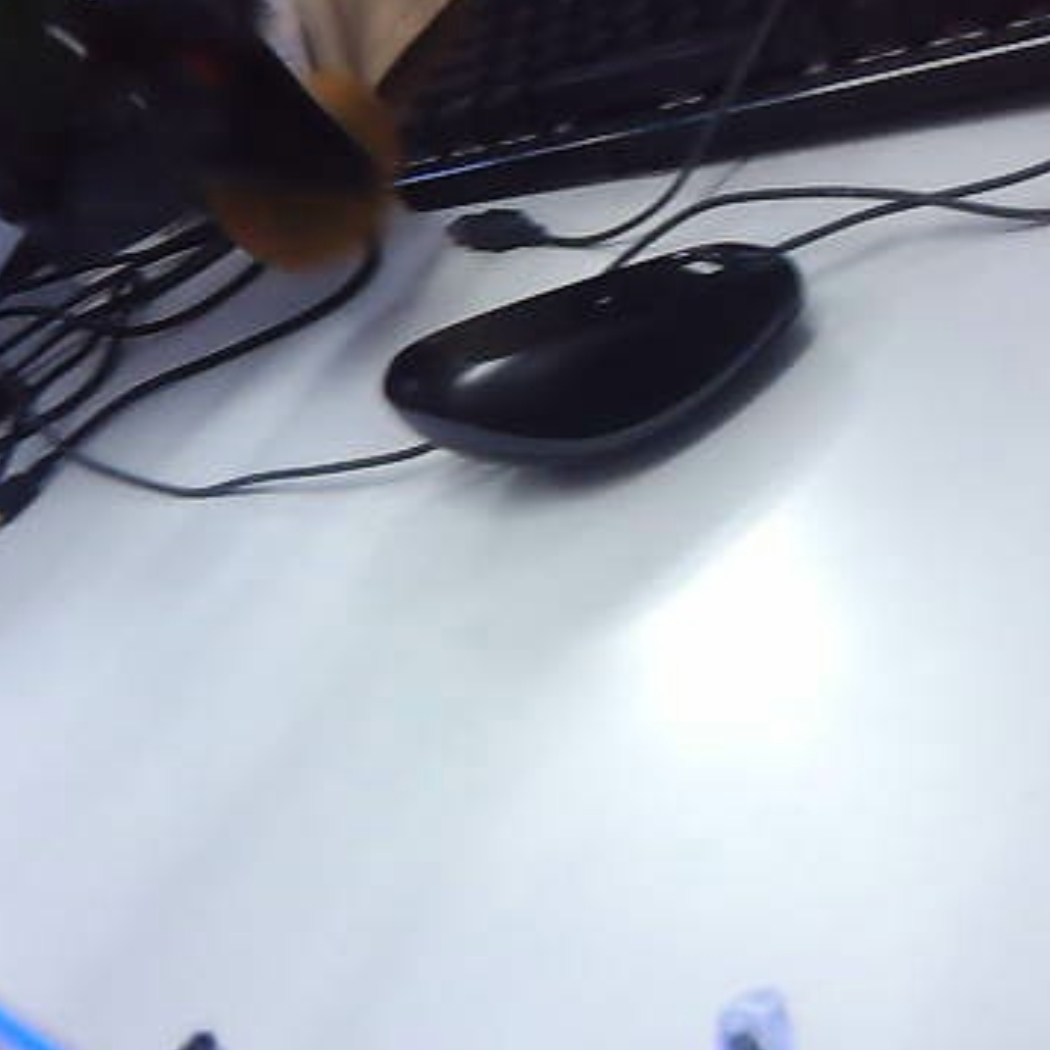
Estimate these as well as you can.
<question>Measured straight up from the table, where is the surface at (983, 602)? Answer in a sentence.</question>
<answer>Its height is 0 millimetres.</answer>
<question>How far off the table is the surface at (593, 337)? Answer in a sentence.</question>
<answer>Its height is 39 millimetres.</answer>
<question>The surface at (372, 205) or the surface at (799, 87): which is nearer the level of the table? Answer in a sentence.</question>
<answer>It's the surface at (799, 87).</answer>
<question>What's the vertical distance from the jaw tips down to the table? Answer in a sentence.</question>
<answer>The tips are 123 millimetres up.</answer>
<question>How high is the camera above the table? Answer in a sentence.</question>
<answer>It's 203 millimetres up.</answer>
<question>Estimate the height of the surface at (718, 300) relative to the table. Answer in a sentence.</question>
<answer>Its height is 28 millimetres.</answer>
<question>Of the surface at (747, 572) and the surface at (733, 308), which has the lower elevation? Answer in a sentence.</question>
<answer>It's the surface at (747, 572).</answer>
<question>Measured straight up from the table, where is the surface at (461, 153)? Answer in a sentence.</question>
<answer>Its height is 19 millimetres.</answer>
